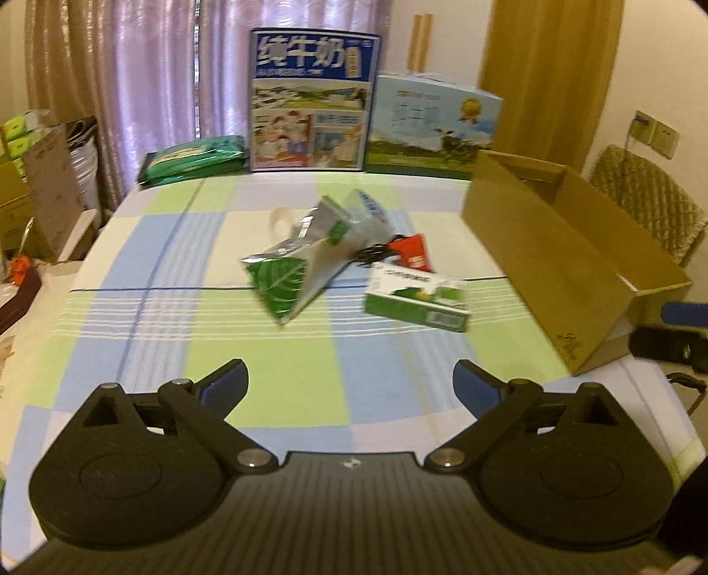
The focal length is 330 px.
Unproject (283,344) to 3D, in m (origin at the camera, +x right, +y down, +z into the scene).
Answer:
(-0.067, 0.061, 0.316)

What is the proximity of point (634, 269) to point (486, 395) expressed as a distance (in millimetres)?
490

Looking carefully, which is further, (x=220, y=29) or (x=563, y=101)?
(x=220, y=29)

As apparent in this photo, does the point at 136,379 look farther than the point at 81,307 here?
No

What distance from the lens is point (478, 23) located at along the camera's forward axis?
59.4 centimetres

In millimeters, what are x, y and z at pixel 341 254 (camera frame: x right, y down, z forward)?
(-12, -33, 394)

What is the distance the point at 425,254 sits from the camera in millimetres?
408

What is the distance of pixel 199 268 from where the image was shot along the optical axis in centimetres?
38.2

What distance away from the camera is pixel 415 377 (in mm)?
303

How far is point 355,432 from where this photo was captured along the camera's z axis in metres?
0.255

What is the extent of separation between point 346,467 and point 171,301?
346 mm

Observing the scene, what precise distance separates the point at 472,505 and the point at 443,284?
329 mm

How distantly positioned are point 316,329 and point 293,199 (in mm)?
273

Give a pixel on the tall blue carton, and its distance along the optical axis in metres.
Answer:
(309, 99), 0.516 metres

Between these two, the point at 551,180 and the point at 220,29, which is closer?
the point at 551,180

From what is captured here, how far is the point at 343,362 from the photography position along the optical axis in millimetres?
309

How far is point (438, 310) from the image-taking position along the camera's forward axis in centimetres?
33.7

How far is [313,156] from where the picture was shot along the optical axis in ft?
1.951
